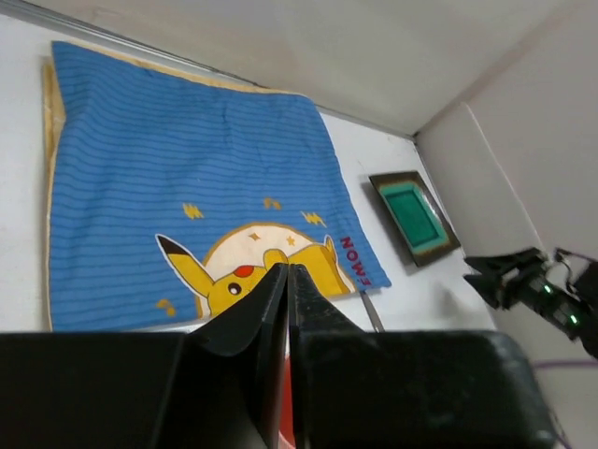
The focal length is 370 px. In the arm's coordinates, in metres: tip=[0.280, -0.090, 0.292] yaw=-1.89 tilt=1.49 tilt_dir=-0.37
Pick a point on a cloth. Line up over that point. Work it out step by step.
Cloth: pixel (190, 186)
Going straight down, the gripper lands at: (130, 383)
Error right in the picture ≈ 0.016 m
Error up in the picture ≈ 0.249 m
Picture right, in the arm's axes = (cos(yaw), sin(yaw)) = (cos(-1.89), sin(-1.89)) = (-0.314, -0.949)
Picture up, in the arm's axes = (-sin(yaw), cos(yaw)) = (0.949, -0.314)
Move = error right · picture right + error up · picture up = 0.016 · (-0.314, -0.949) + 0.249 · (0.949, -0.314) = (0.231, -0.093) m
Target = tip + move = (0.280, -0.090) + (0.231, -0.093) = (0.511, -0.183) m
Distance to move = √(0.231² + (-0.093)²) = 0.249 m
Lined up before moving (within 0.02 m)? 0.249 ≥ 0.02, so no
